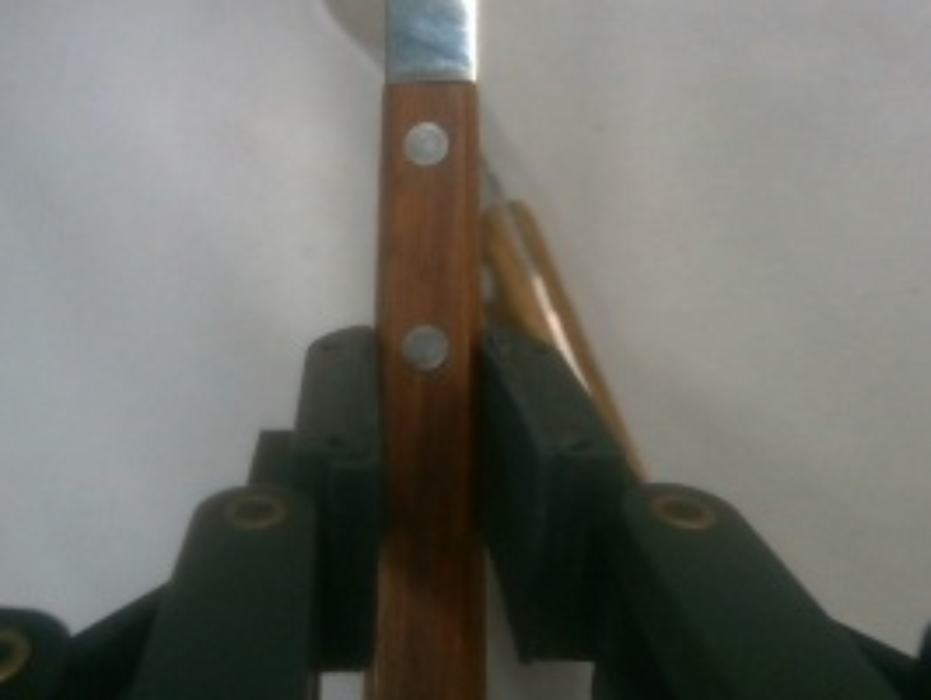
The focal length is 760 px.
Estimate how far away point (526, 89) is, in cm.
14.1
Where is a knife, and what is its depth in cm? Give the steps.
Location: (425, 292)
Edges: (379, 336), (477, 336)
Size in the image = 477 - 379 = 98 px
Actual size ~ 1.2 cm
Depth = focal length * actual size / size in the image = 760 * 1.2 / 98 = 9.3 cm
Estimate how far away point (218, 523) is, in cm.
6.6
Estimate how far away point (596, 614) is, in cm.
7.3
